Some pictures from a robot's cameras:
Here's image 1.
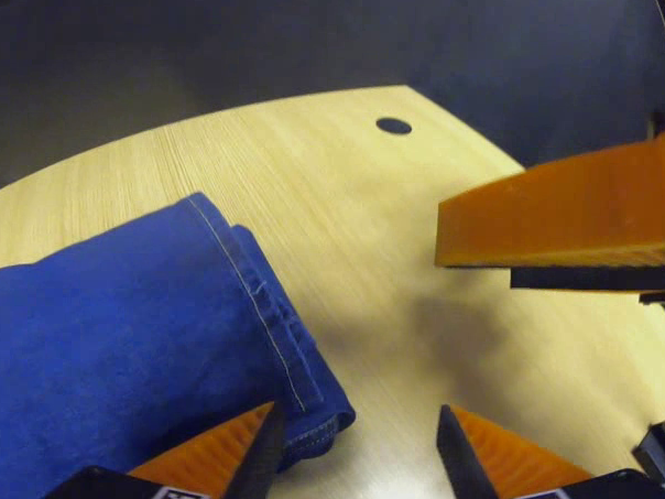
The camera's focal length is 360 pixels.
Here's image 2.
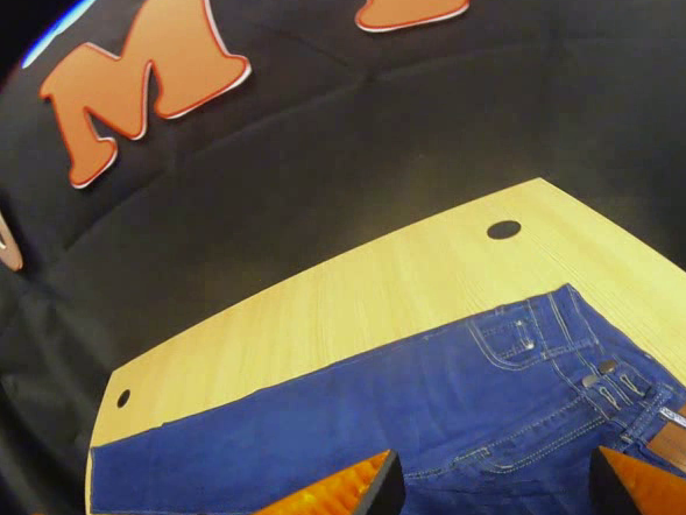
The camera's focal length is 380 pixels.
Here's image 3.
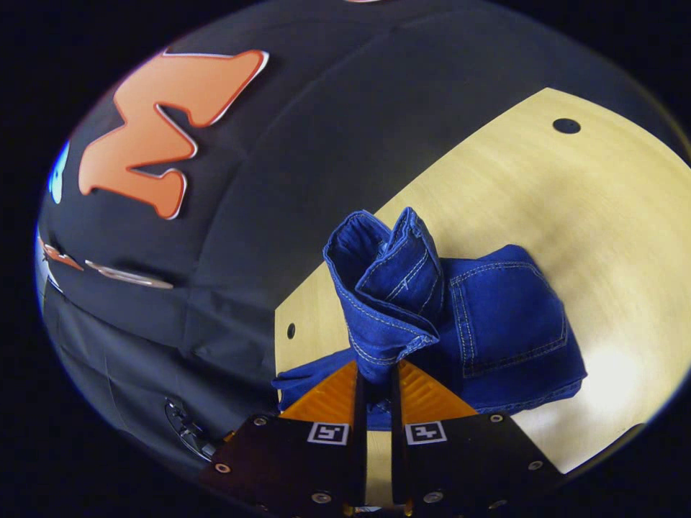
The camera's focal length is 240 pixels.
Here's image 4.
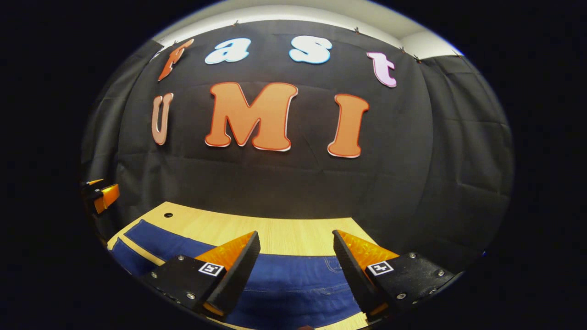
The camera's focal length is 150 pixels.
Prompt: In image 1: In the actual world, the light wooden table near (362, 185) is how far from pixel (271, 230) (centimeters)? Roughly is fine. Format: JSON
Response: {"value_cm": 14}

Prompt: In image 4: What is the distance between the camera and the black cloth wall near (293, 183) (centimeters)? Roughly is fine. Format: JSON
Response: {"value_cm": 63}

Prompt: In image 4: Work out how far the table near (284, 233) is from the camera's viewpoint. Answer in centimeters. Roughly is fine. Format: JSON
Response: {"value_cm": 57}

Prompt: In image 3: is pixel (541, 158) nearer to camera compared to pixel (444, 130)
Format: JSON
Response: {"value": true}

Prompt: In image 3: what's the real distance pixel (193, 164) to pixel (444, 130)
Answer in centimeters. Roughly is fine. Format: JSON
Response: {"value_cm": 44}

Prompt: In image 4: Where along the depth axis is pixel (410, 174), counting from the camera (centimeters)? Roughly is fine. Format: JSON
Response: {"value_cm": 64}

